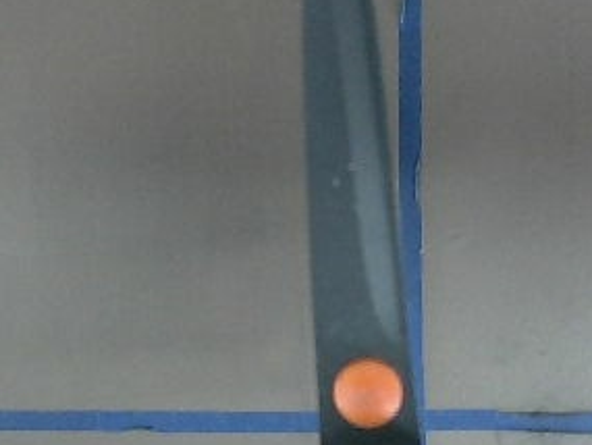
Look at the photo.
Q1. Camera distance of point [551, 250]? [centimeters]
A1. 43.2 centimeters, roughly.

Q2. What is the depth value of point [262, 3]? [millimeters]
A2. That's 442 millimeters.

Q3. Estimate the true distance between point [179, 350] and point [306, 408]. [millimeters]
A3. About 66 millimeters.

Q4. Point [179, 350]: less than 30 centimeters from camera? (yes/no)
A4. No.

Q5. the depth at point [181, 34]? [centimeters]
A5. Close to 44.6 centimeters.

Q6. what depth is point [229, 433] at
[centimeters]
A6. That's 44.8 centimeters.

